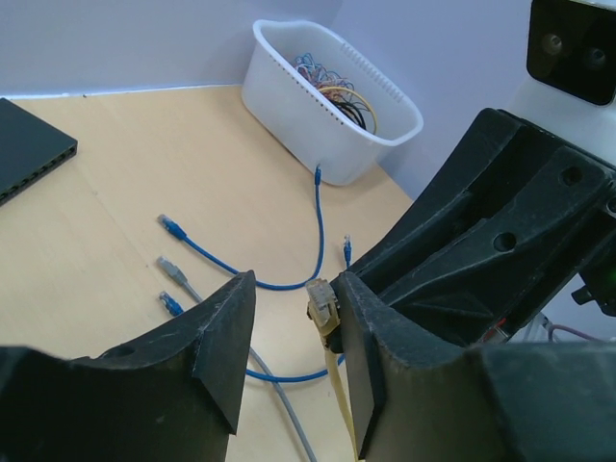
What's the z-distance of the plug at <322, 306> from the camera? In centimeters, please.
I'd say 14.5 centimeters.
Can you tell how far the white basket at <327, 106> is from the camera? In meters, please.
About 0.612 meters from the camera.
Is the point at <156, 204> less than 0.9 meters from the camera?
yes
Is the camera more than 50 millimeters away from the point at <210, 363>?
yes
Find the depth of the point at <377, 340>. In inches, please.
3.1 inches, roughly.
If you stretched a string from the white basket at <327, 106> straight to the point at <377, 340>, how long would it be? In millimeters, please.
That's roughly 582 millimeters.
